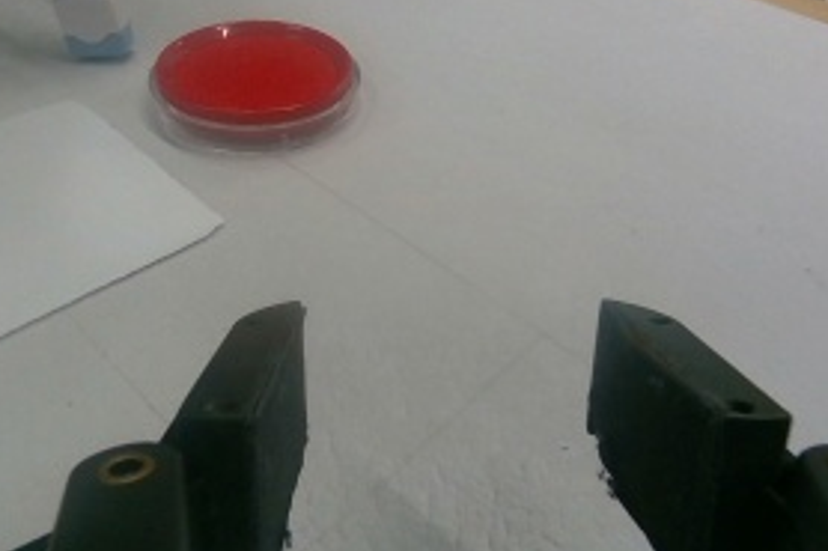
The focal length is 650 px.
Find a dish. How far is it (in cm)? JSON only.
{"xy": [254, 75], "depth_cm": 24.6}
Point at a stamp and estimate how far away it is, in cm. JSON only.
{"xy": [90, 16], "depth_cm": 25.8}
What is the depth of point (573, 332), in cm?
18.4
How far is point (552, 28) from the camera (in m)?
0.32
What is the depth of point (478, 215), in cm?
21.7
